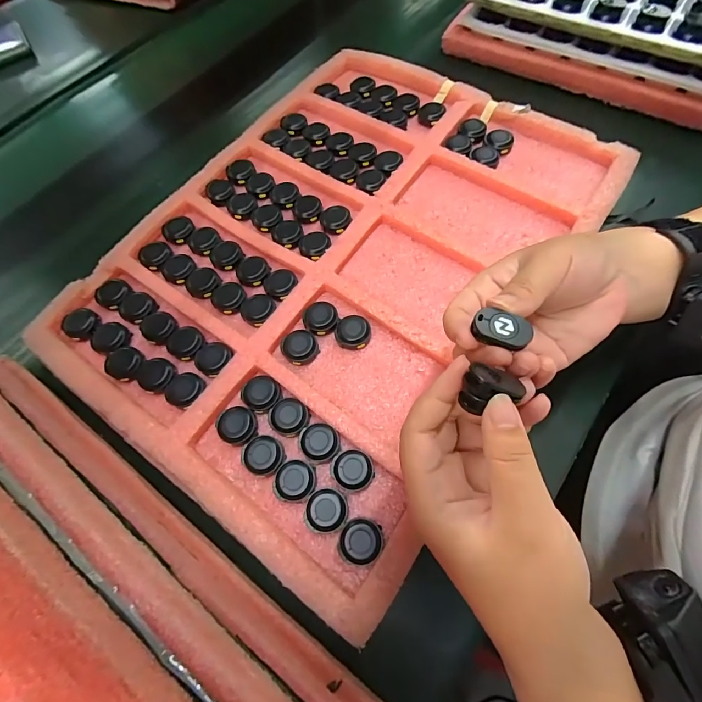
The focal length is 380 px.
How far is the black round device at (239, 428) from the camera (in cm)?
30.1
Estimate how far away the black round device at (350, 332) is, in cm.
33.0
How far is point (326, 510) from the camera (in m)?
0.265
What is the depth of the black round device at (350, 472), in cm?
28.3
